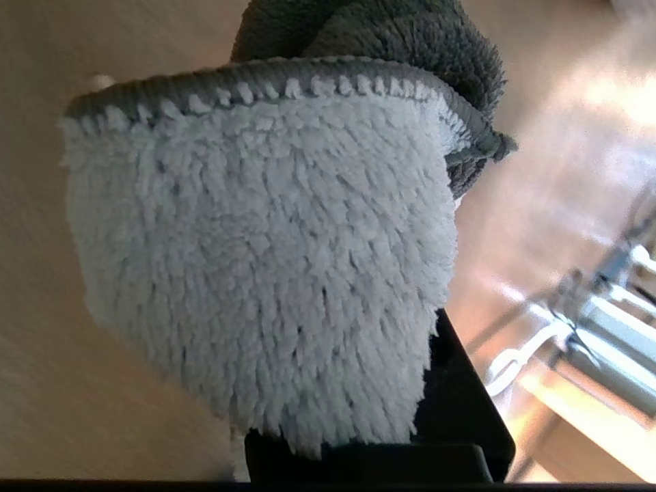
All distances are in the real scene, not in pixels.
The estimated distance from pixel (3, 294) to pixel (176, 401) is 0.157m.
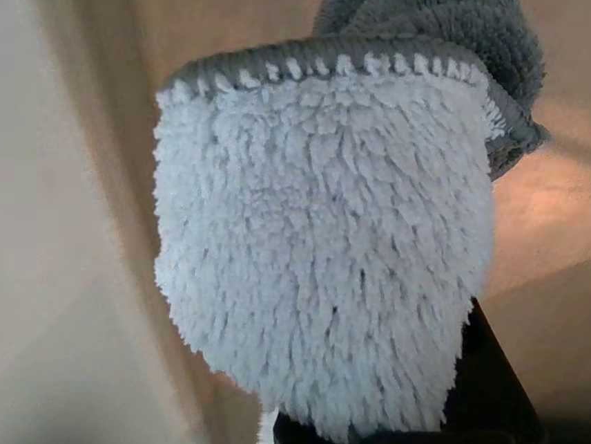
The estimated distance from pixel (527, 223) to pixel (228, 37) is 0.255m.
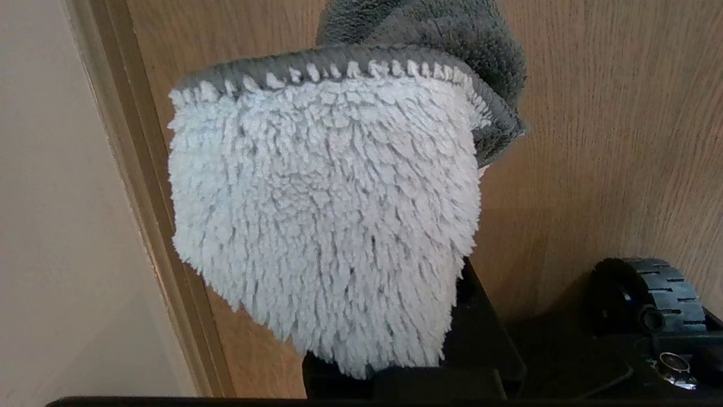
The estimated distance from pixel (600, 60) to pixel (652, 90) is 0.071m.
